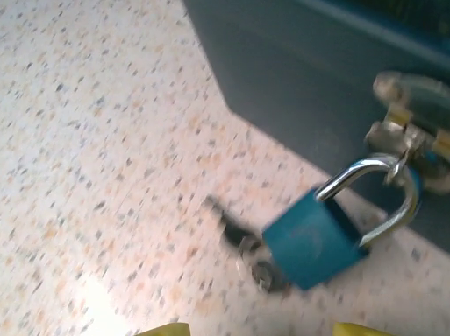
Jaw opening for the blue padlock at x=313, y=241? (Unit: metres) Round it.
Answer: It measures about 0.02 metres.
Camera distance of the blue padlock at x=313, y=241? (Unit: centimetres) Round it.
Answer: Roughly 10 centimetres from the viewpoint.
